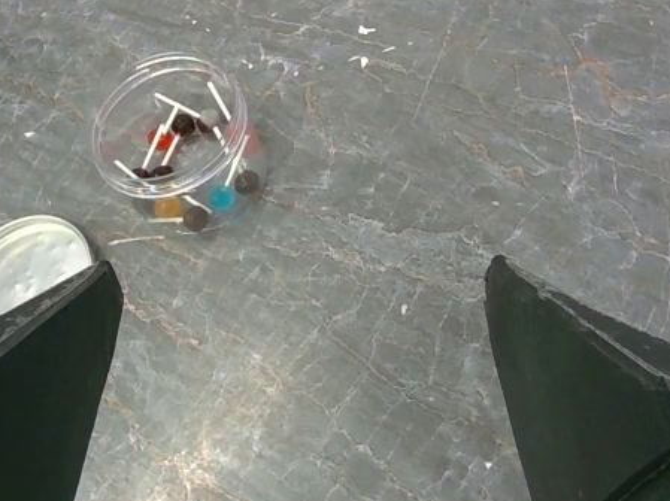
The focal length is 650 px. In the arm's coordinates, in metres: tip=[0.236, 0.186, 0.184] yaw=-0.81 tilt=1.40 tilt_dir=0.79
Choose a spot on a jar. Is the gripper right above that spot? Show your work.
Jar: at (176, 142)
Where the gripper would land: (369, 418)
Gap right in the image ≈ -0.106 m
Gap up in the image ≈ 0.159 m
Image right, in the arm's axes = (cos(yaw), sin(yaw)) = (cos(-0.81), sin(-0.81)) = (0.689, -0.724)
Image up, in the arm's axes = (-sin(yaw), cos(yaw)) = (0.724, 0.689)
Move = gap right · image right + gap up · image up = -0.106 · (0.689, -0.724) + 0.159 · (0.724, 0.689) = (0.042, 0.186) m
Target = tip + move = (0.236, 0.186) + (0.042, 0.186) = (0.278, 0.372) m
Length of the move = √(0.042² + 0.186²) = 0.191 m
Lined up (within 0.02 m)? 0.191 ≥ 0.02, so no
